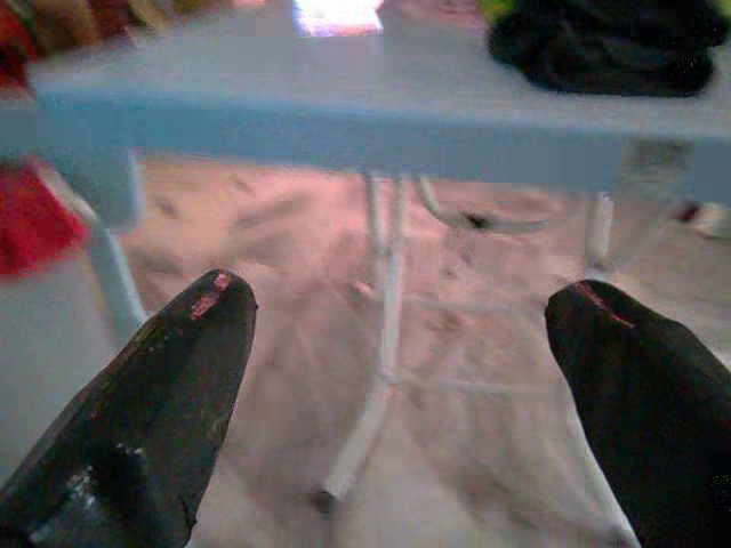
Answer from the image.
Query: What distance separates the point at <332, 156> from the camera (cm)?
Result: Approximately 25.9 centimeters.
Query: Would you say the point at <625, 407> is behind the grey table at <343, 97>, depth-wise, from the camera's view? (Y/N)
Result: N.
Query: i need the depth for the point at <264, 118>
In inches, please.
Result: About 10.0 inches.
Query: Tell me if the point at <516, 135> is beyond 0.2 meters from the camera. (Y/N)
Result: Y.
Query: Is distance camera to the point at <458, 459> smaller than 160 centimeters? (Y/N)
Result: Y.
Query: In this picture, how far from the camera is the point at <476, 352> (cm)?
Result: The camera is 108.4 centimeters from the point at <476, 352>.
